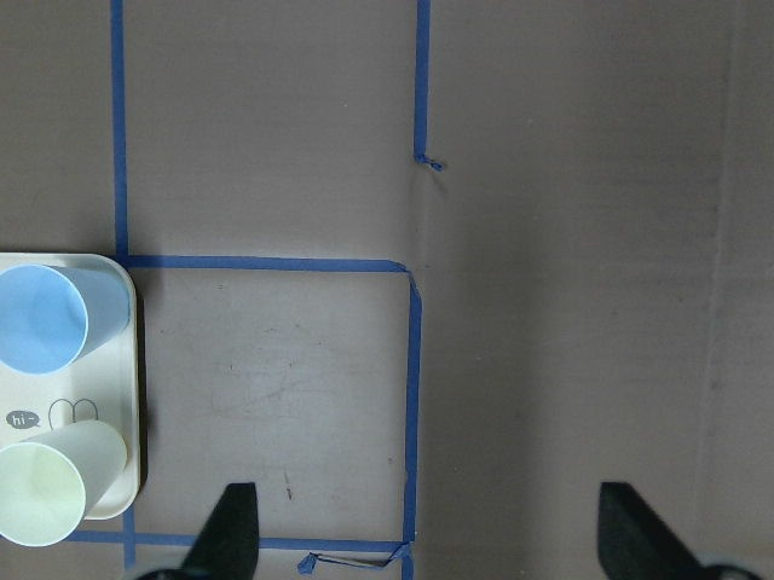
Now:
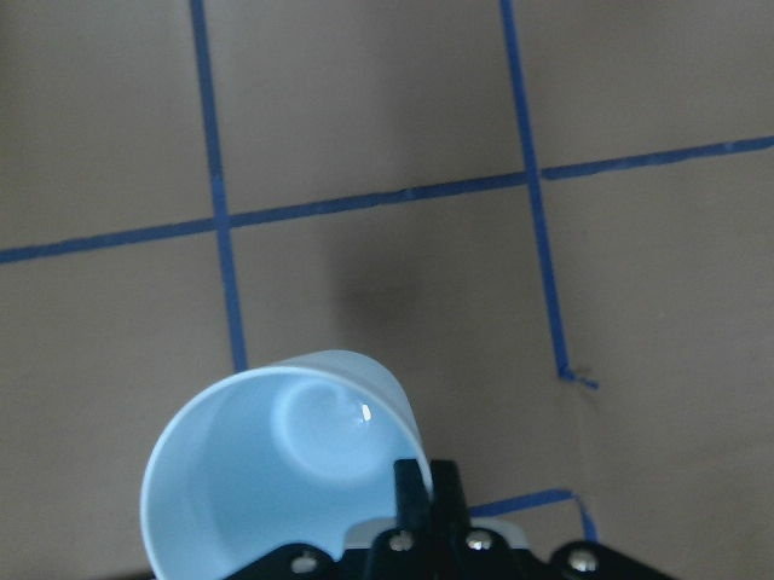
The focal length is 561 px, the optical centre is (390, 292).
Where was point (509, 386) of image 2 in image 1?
[363, 159]
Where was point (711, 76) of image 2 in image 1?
out of view
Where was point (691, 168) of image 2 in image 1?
out of view
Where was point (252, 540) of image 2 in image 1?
out of view
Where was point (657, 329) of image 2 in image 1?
[522, 133]
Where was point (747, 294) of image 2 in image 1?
[627, 116]
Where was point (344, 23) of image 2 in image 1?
out of view
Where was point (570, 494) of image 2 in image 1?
[399, 272]
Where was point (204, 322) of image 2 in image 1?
[92, 44]
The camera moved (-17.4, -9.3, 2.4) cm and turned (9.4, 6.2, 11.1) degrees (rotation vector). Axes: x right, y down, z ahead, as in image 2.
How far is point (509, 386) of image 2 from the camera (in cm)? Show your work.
In image 1: (363, 159)
Lens distortion: small
With the camera's turn undone = (363, 159) rotated by (-9.4, -6.2, -11.1) degrees = (287, 265)
Disparity in x = 287 - 509 = -222 px
Pixels from centre = 287 - 390 = -103 px
Depth = (focal length * move right - pixels from centre * move ahead) / disparity = (561 * (-17.4) - (-103) * 2.4) / (-222) = (-9761.4 - (-247.2)) / (-222) = -9514.2 / (-222) = 42.9 cm
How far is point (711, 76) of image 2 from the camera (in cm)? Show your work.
In image 1: out of view, so can't triangulate
Estimated depth ~ 46.0 cm
